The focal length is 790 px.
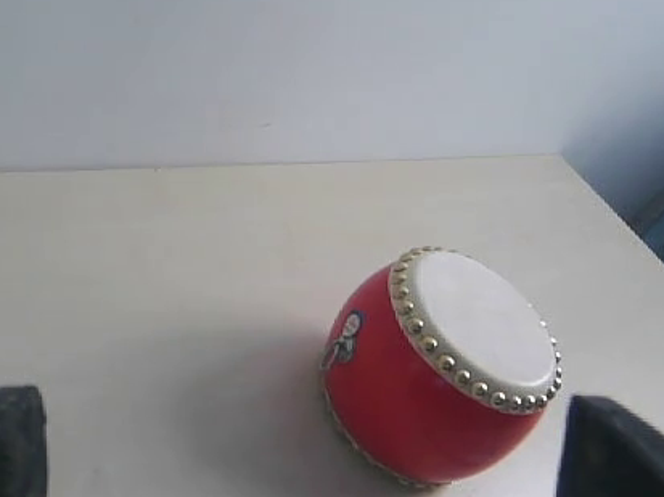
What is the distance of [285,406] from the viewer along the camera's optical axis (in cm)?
49.2

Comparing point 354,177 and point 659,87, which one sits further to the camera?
point 659,87

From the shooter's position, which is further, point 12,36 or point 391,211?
point 391,211

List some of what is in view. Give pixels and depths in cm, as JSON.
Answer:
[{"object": "red drum", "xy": [447, 369], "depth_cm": 43.8}]

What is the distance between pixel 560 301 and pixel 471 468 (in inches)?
12.89

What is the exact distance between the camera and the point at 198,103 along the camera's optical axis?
0.560m

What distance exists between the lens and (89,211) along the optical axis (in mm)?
522

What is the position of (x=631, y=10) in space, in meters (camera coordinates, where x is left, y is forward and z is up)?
(-0.304, 0.818, 0.242)

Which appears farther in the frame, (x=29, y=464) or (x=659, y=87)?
(x=659, y=87)

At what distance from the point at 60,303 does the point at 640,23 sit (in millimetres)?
685

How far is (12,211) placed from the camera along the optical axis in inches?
19.18

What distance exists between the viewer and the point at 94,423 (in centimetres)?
41.5

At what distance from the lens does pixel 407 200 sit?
29.54 inches

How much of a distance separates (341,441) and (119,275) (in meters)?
0.174

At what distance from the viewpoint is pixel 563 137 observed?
994mm

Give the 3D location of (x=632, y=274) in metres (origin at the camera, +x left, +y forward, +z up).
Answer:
(-0.331, 0.891, -0.028)

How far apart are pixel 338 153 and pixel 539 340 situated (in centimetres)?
29.6

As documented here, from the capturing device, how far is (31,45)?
442 mm
